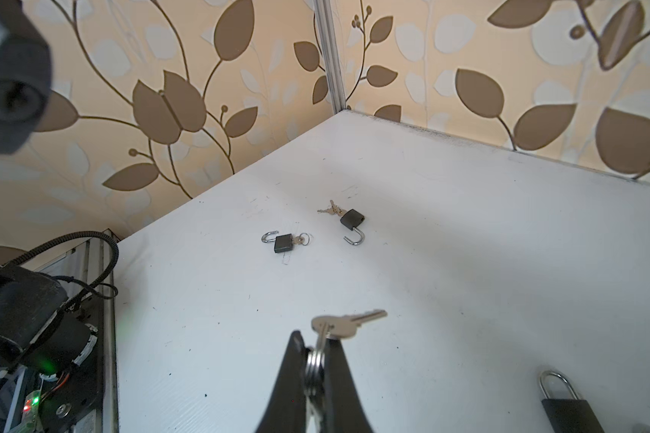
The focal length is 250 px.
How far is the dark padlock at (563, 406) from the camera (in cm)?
20.3
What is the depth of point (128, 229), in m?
0.647
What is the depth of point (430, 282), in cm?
33.3
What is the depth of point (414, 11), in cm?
53.3
